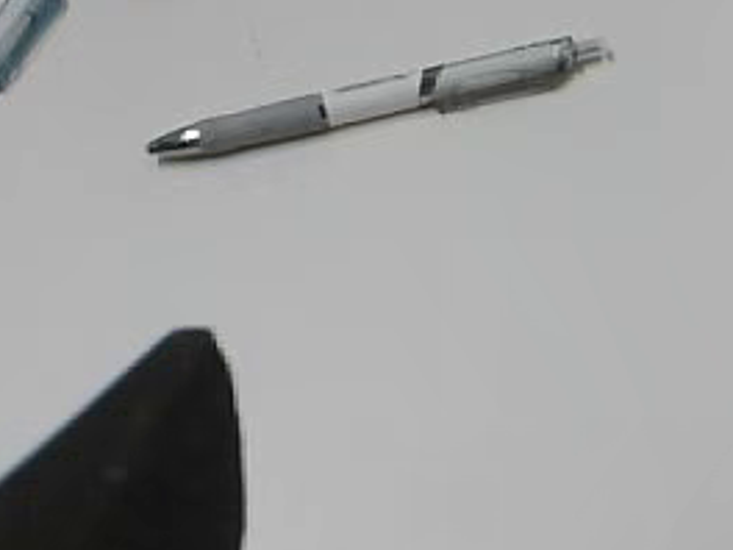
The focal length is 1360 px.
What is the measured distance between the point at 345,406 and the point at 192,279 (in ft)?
0.21

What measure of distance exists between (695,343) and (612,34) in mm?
117

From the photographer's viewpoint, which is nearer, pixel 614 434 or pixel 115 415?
pixel 115 415

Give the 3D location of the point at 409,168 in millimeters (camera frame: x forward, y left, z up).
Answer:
(418, -13, 33)

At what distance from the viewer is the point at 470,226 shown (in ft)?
1.32

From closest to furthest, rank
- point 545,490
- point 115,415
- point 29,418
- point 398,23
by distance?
point 115,415 → point 545,490 → point 29,418 → point 398,23

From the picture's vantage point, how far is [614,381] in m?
0.37

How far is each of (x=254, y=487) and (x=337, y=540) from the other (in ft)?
0.09

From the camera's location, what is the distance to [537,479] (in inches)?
14.11

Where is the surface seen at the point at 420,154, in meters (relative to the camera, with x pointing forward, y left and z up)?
(0.420, -0.016, 0.037)

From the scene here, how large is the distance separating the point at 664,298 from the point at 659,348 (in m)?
0.02

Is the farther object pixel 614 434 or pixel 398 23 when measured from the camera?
pixel 398 23

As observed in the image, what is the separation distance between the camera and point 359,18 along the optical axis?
45.3 centimetres

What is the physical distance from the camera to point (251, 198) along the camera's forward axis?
1.376 feet

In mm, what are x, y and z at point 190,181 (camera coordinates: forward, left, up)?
(426, 53, 29)

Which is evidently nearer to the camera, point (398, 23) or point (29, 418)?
point (29, 418)

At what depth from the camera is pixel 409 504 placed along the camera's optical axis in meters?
0.36

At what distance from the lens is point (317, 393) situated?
1.250 ft

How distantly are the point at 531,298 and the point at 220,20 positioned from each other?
0.15 metres

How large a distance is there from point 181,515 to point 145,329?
29.6cm

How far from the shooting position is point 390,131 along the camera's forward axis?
42.6cm

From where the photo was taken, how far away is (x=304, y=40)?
1.480 feet

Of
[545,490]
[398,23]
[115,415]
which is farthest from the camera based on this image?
[398,23]
